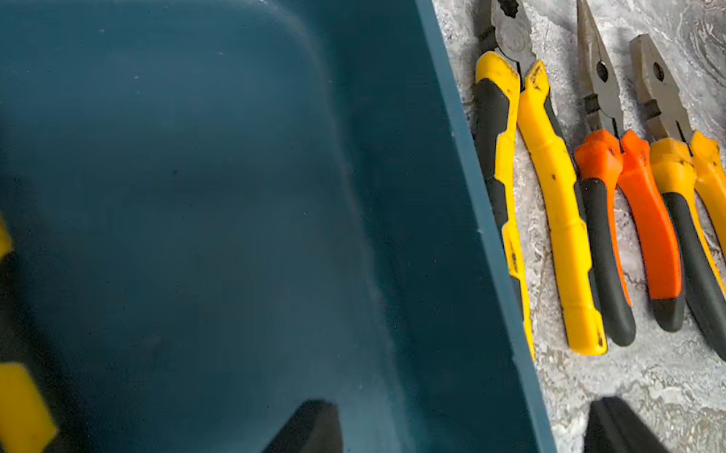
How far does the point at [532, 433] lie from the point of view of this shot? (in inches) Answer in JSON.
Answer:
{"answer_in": 4.7}
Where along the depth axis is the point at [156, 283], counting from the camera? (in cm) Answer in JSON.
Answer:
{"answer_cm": 16.0}
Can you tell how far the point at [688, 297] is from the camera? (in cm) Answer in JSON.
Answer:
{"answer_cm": 21.5}
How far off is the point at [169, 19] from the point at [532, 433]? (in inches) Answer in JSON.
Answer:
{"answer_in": 6.4}
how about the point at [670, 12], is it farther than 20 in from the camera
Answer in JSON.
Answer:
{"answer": false}
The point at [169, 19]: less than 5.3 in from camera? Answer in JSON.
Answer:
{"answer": false}
